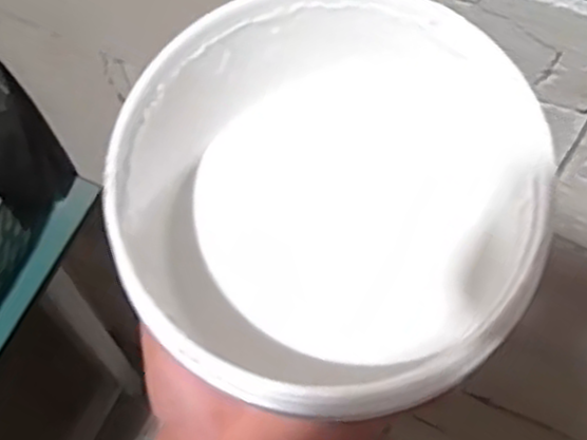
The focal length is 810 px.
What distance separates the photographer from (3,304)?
2.585ft

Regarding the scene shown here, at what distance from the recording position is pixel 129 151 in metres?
0.243

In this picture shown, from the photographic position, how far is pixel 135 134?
24.5cm

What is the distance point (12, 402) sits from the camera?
1507mm

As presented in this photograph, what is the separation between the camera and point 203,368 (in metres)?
0.221

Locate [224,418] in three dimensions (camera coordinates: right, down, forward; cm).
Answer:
(-2.8, 8.0, 32.4)

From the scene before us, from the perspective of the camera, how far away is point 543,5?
0.369 m

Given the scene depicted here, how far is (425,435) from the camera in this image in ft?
3.934

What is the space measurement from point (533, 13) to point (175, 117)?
0.639ft

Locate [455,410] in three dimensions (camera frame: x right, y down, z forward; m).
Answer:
(0.207, 0.245, 1.033)

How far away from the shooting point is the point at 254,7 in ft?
0.829

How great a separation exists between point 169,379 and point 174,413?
0.048 feet

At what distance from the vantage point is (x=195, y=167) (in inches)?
11.68

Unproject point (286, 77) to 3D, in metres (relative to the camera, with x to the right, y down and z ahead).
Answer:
(-0.003, -0.053, 0.307)
